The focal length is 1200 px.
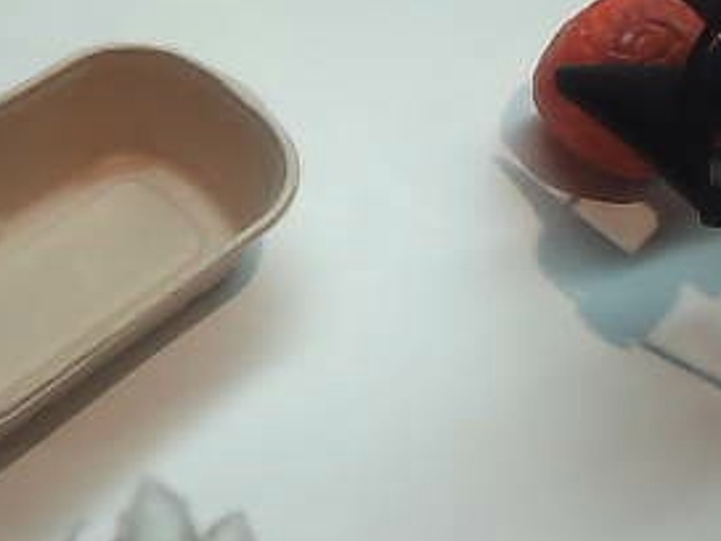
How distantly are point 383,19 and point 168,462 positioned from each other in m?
0.250

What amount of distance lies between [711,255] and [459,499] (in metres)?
0.156

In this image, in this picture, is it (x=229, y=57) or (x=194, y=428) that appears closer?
(x=194, y=428)

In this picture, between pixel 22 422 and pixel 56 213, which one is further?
pixel 56 213

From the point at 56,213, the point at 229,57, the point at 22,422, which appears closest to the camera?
the point at 22,422

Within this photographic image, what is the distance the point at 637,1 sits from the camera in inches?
18.97

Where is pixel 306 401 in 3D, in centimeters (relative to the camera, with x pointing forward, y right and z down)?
(43.8, -2.0, 4.7)

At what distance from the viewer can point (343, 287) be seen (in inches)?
18.50

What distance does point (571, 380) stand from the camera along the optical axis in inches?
18.06

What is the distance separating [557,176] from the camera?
20.42 inches

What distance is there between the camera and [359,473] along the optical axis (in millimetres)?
424

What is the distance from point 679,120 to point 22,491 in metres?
0.261

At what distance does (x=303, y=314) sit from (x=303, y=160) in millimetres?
78

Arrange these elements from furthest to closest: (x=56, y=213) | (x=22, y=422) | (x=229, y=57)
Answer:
(x=229, y=57)
(x=56, y=213)
(x=22, y=422)

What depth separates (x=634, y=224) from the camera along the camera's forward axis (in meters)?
0.508

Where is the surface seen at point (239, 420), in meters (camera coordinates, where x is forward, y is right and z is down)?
(0.430, -0.043, 0.053)

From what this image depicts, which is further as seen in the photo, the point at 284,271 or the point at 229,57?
the point at 229,57

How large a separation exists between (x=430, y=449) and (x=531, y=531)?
4.2cm

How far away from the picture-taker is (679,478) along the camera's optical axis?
441 millimetres

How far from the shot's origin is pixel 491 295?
1.563 feet

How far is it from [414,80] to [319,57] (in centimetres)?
4.5

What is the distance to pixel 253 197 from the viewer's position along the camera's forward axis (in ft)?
1.508

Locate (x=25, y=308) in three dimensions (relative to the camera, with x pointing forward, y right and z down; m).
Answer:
(0.442, -0.125, 0.015)
